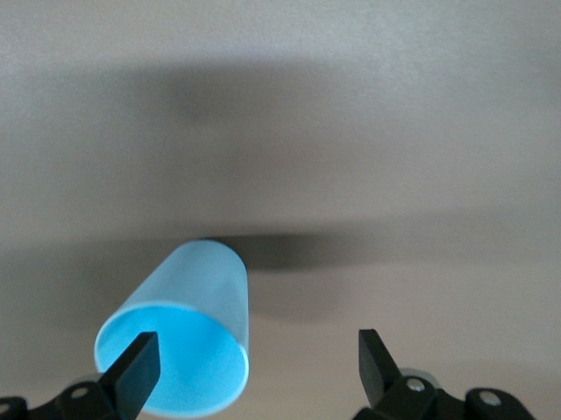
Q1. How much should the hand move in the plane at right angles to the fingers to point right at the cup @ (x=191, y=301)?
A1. I'd say 3.2 centimeters left and 1.8 centimeters up.

